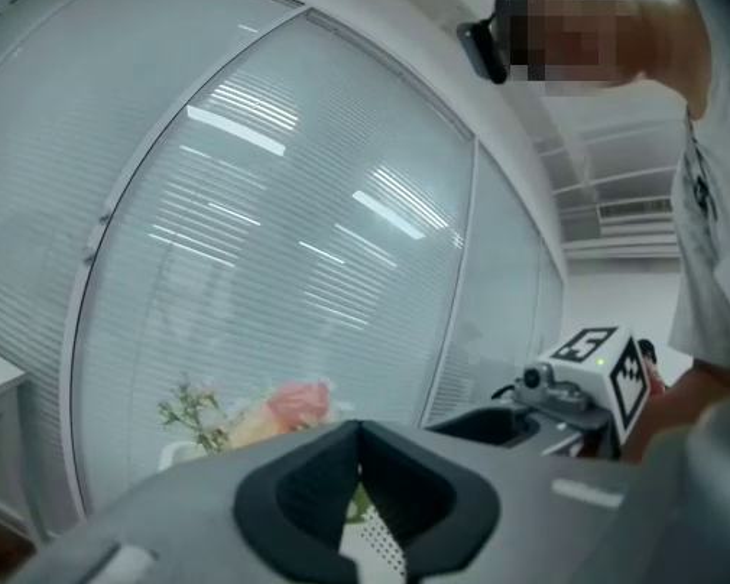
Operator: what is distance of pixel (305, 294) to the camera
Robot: 58.4 cm.
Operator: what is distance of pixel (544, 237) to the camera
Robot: 171.1 cm.
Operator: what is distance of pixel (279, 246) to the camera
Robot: 54.7 cm.
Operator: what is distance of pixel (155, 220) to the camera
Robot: 36.9 cm.
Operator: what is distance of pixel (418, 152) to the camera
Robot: 88.3 cm.
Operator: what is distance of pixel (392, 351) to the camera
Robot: 75.0 cm.
